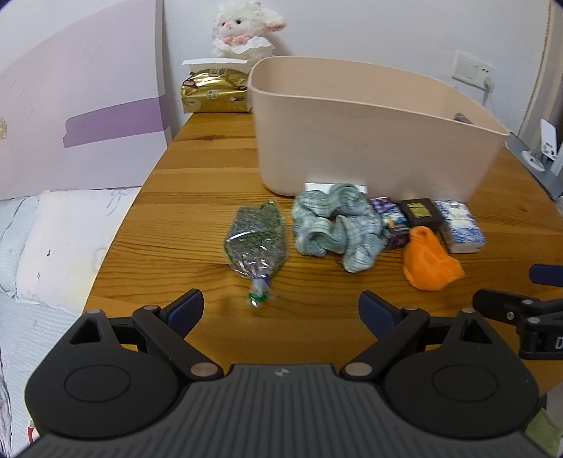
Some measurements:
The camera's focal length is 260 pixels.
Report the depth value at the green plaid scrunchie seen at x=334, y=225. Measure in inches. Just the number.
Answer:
8
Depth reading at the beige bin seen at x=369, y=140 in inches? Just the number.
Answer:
8
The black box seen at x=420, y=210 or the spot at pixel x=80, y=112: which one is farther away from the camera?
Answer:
spot at pixel x=80, y=112
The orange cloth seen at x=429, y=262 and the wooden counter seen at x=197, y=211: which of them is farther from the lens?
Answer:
wooden counter
